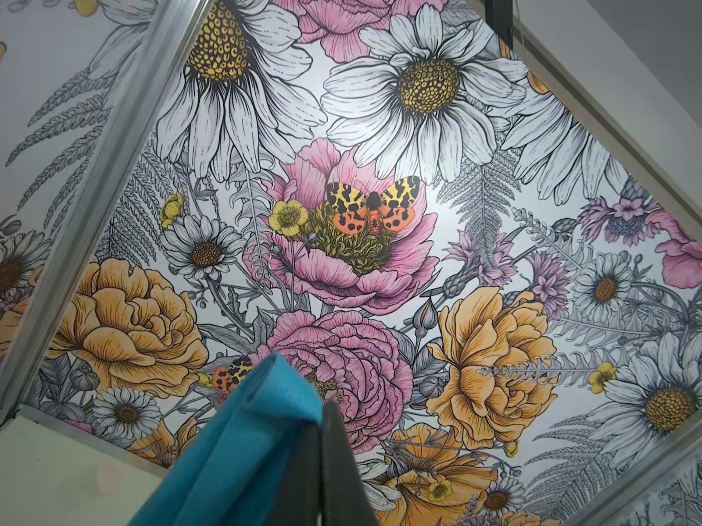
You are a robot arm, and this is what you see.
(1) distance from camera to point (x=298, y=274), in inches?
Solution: Approximately 20.3 inches.
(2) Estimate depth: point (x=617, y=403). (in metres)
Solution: Approximately 0.696 metres.
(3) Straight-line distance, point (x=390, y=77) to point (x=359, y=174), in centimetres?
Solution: Approximately 13.8 centimetres.
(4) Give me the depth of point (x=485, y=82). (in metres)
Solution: Approximately 0.468 metres.
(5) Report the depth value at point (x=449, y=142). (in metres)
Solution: Approximately 0.487 metres.
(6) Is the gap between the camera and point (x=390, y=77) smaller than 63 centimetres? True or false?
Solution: True.
